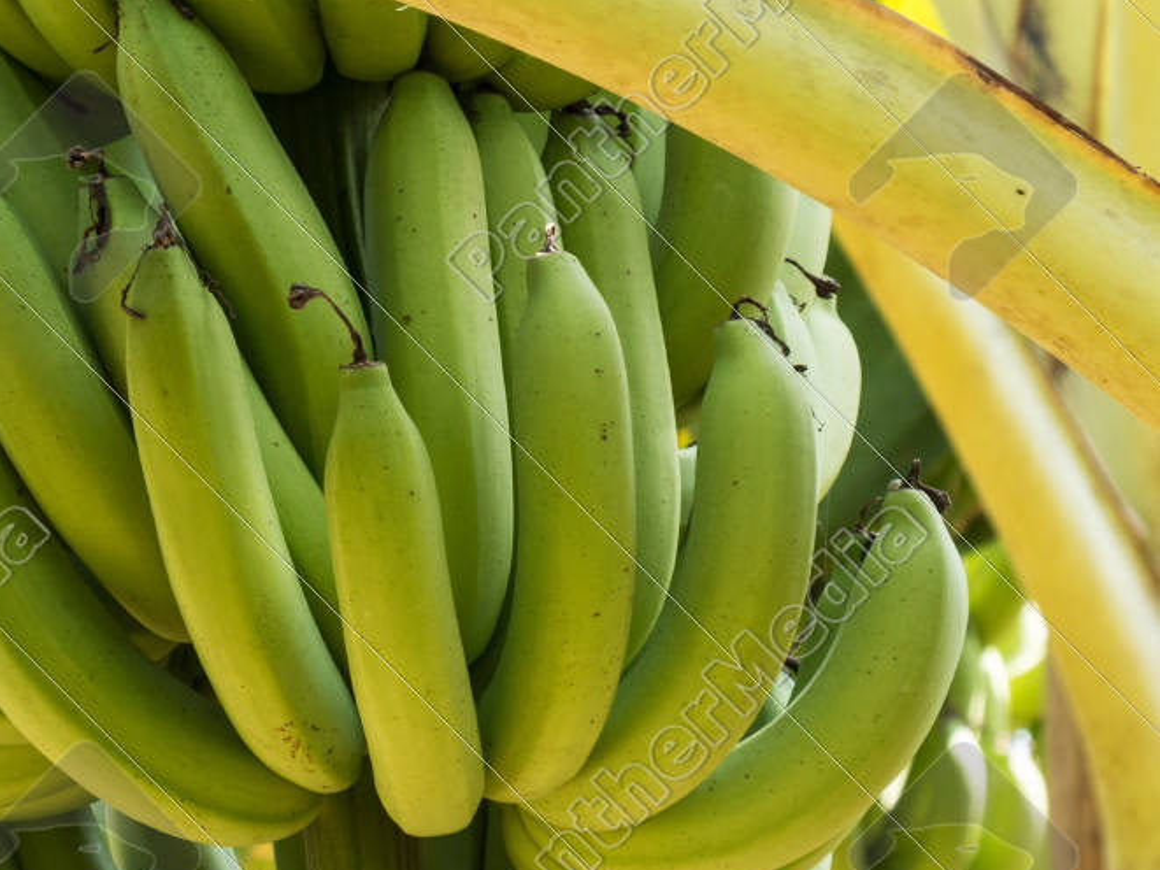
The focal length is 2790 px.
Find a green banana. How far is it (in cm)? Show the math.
Location: (441, 332)
Edges: (404, 78), (486, 642)
Size in pixels = √((486 - 404)² + (642 - 78)²) = 570 px
Real size ≈ 17.2 cm
Depth = focal length · real size / size in pixels = 2790 · 17.2 / 570 = 84.2 cm
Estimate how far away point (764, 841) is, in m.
0.853
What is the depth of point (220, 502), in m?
0.805
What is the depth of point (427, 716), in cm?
79.4
